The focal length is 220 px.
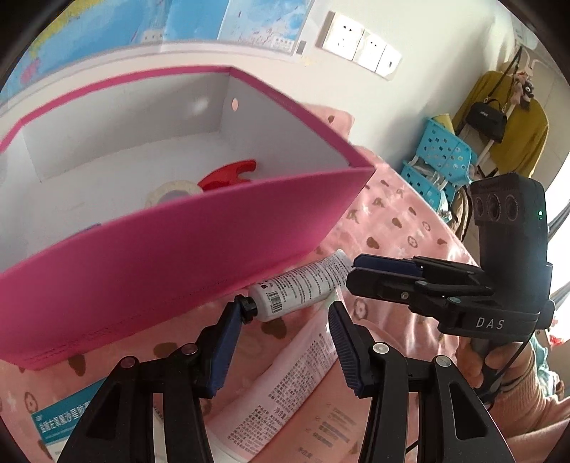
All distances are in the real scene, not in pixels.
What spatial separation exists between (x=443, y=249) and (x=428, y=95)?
0.567m

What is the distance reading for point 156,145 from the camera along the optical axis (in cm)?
21.9

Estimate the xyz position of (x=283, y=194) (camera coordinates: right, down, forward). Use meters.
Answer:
(-0.001, -0.023, 0.092)

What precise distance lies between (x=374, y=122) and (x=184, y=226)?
1.888 ft

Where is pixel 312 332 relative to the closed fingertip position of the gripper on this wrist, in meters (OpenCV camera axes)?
(0.019, 0.022, 0.011)

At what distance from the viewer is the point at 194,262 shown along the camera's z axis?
0.094 m

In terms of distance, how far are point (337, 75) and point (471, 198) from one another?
1105mm

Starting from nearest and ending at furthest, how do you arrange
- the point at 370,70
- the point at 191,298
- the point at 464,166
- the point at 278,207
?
the point at 278,207, the point at 191,298, the point at 370,70, the point at 464,166

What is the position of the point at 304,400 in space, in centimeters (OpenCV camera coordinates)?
(1.1, 9.1, 10.9)

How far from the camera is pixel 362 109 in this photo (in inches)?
16.20

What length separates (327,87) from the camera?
0.325m

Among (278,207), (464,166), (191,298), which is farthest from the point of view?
(464,166)

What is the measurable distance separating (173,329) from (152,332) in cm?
1.5

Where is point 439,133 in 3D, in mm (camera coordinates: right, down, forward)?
(530, -399, 537)

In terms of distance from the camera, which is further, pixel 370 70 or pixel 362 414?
pixel 370 70

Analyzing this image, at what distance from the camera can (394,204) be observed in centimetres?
30.4

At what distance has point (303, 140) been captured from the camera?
0.161m

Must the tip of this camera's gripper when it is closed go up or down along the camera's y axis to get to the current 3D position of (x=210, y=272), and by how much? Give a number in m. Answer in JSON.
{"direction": "up", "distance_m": 0.022}

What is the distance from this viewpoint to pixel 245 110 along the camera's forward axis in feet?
0.682

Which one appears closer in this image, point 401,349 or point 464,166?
point 401,349

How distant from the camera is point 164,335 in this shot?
0.398ft

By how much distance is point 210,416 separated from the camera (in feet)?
0.325

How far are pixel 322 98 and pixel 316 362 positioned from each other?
16.75 inches

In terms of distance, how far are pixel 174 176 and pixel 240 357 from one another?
185mm

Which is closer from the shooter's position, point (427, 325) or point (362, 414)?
point (362, 414)

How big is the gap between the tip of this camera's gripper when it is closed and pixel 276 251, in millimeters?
35

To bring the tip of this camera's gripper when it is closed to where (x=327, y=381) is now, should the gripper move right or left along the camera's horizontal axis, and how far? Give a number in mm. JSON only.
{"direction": "right", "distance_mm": 27}
